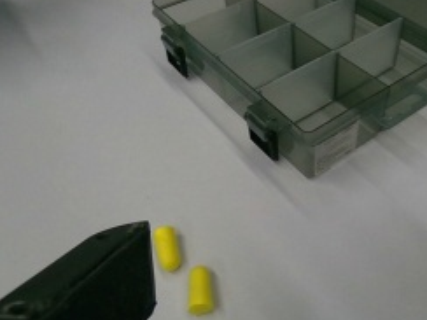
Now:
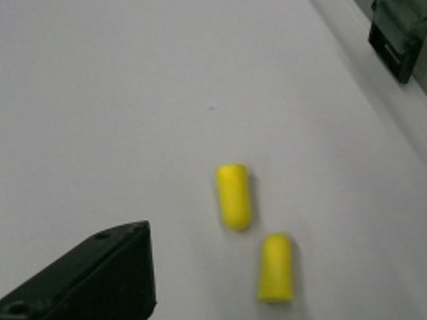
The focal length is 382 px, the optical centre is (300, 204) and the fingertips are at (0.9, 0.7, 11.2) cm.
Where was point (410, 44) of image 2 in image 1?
[269, 135]
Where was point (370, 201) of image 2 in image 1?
[263, 237]
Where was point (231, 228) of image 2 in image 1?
[167, 269]
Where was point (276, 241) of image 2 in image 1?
[198, 270]
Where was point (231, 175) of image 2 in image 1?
[164, 234]
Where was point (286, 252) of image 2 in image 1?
[205, 276]
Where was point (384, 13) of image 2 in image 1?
[250, 120]
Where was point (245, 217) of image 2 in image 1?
[176, 261]
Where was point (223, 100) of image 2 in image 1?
[155, 190]
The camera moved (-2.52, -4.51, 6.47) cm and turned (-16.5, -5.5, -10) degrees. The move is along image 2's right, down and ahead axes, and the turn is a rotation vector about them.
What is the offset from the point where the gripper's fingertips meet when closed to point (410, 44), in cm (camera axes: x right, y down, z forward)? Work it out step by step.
In image 1: (269, 135)
Lens distortion: small
With the camera's turn undone = (269, 135) rotated by (16.5, 5.5, 10) degrees = (329, 11)
Shift in x = 329 − 410 = -81 px
Pixels from centre = 329 − 300 = 29 px
Depth = (focal length × move right − pixels from centre × move ahead) ÷ shift = (382 × (-2.52) − 29 × 6.47) ÷ (-81) = (-962.64 − 187.63) ÷ (-81) = -1150.27 ÷ (-81) = 14.2 cm
Right of the camera = (x − centre x) × depth ÷ focal length = (410 − 300) × 14.2 ÷ 382 = 4.1 cm
Down from the camera = (y − centre y) × depth ÷ focal length = (44 − 204) × 14.2 ÷ 382 = -5.9 cm
Offset = (right, down, depth) − fingertips = (4.1, -5.9, 14.2) − (0.9, 0.7, 11.2) = (3.2, -6.6, 3.0) cm
Between the fingers? no
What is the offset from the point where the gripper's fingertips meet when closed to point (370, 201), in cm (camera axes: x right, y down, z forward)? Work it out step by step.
In image 1: (263, 237)
Lens distortion: small
With the camera's turn undone = (263, 237) rotated by (16.5, 5.5, 10) degrees = (304, 123)
Shift in y = 123 − 201 = -78 px
Pixels from centre = 123 − 204 = -81 px
Depth = (focal length × move down − pixels from centre × move ahead) ÷ shift = (382 × (-4.51) − (-81) × 6.47) ÷ (-78) = (-1722.82 − (-524.07)) ÷ (-78) = -1198.75 ÷ (-78) = 15.4 cm
Right of the camera = (x − centre x) × depth ÷ focal length = (370 − 300) × 15.4 ÷ 382 = 2.8 cm
Down from the camera = (y − centre y) × depth ÷ focal length = (201 − 204) × 15.4 ÷ 382 = -0.1 cm
Offset = (right, down, depth) − fingertips = (2.8, -0.1, 15.4) − (0.9, 0.7, 11.2) = (1.9, -0.8, 4.2) cm
Between the fingers? no
